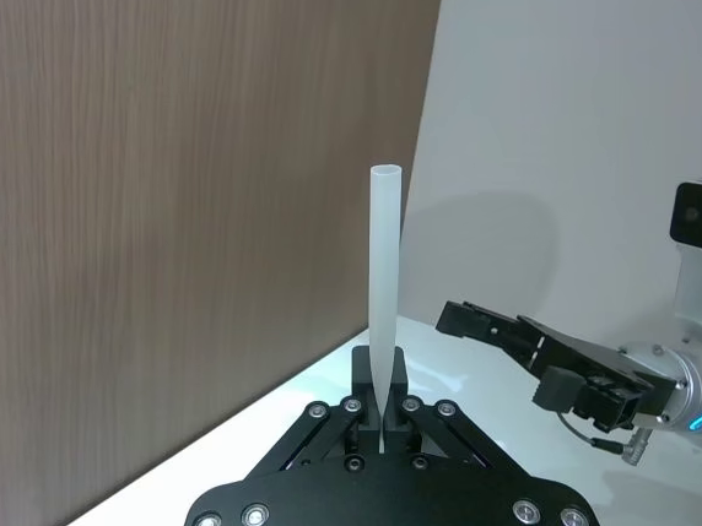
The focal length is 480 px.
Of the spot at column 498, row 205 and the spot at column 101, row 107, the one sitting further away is the spot at column 498, row 205.
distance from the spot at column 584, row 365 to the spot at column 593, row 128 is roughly 54.2 centimeters
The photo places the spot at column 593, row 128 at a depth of 69.2 centimeters.
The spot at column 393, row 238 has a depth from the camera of 13.9 centimeters.
